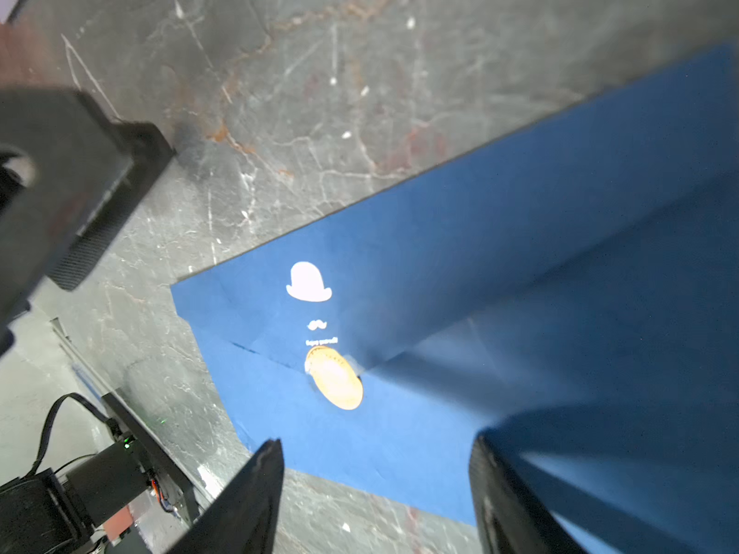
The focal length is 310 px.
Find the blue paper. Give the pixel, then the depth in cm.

(x=577, y=288), 6.4 cm

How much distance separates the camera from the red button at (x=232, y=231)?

I can't see the red button here.

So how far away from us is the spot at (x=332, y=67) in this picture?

8.3 cm.

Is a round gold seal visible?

Yes.

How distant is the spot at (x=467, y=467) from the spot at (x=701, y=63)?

10.4 cm.

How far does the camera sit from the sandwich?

I'd need a view that shows the sandwich, and this one doesn't.

